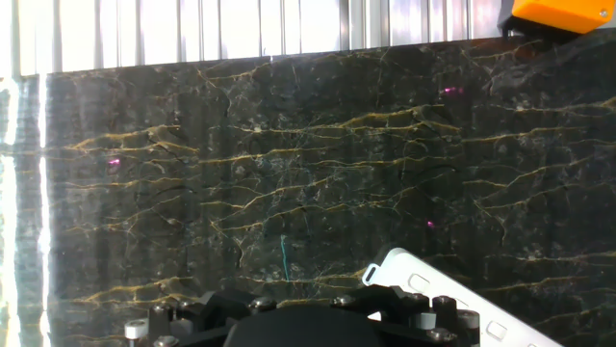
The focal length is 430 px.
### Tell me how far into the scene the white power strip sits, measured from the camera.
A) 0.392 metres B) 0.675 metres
A

